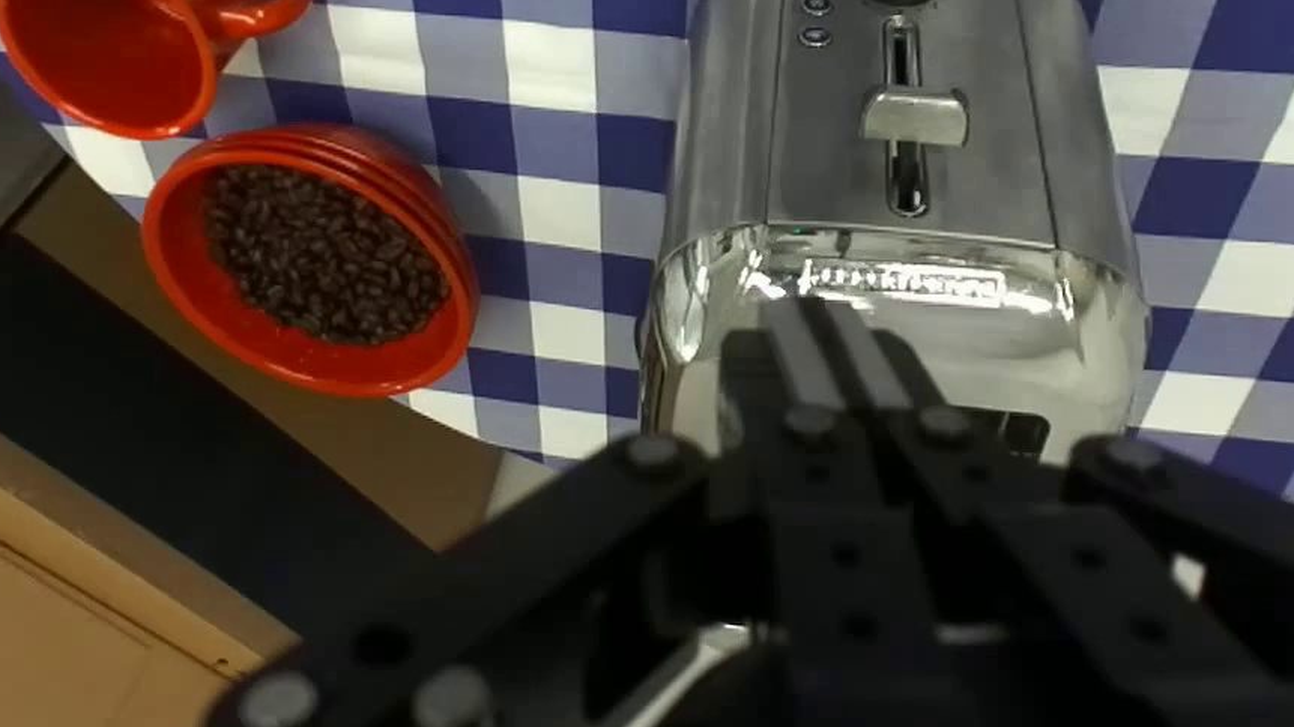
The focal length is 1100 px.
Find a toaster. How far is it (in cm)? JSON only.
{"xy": [891, 184], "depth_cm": 32.4}
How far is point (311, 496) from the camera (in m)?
1.010
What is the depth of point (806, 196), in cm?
32.8
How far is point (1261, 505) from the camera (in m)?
0.115
